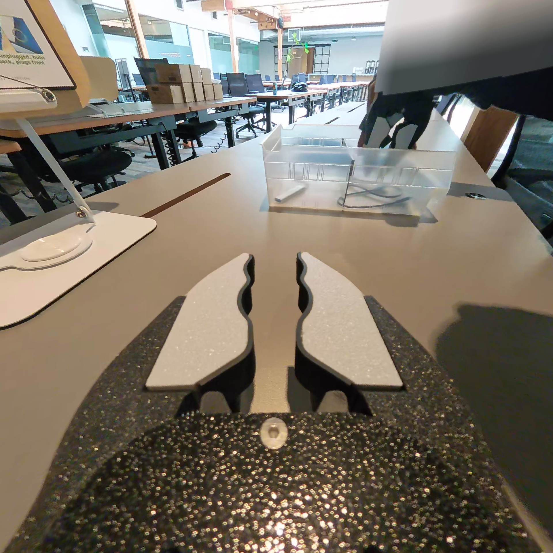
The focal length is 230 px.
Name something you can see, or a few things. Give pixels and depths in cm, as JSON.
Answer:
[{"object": "dark divider", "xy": [349, 182], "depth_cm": 37.3}]

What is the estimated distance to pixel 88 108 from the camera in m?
1.441

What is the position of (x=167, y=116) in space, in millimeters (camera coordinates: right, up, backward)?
(-844, 1240, -1802)

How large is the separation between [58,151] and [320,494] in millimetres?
1838

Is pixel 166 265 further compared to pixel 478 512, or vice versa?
pixel 166 265

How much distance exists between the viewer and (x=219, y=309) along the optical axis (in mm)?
87

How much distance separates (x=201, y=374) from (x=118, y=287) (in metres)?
0.252

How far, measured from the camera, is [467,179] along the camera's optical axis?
54.4cm

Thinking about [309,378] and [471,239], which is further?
[471,239]

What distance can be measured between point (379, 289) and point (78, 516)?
0.267 m

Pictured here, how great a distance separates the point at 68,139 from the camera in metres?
1.281

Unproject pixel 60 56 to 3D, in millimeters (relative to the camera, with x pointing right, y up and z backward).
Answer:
(-278, 283, -298)

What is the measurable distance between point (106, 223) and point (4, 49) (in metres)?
0.203

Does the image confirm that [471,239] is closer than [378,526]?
No

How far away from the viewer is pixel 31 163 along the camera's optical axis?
62.61 inches

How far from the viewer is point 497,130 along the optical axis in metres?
1.221

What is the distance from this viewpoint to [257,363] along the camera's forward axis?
191 mm

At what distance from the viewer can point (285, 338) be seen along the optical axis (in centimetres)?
21.0
